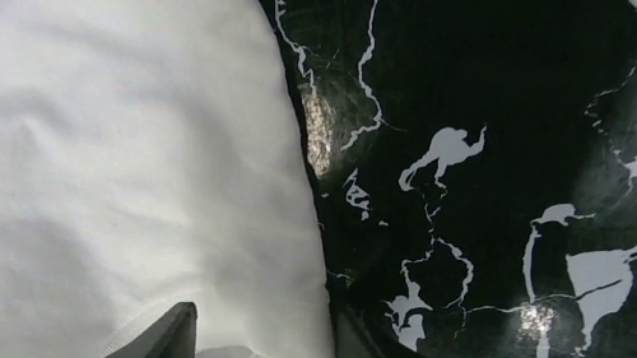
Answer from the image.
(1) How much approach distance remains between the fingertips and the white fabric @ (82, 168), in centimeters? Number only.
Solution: 4.5
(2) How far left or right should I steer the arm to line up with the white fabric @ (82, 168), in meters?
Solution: left: 0.060
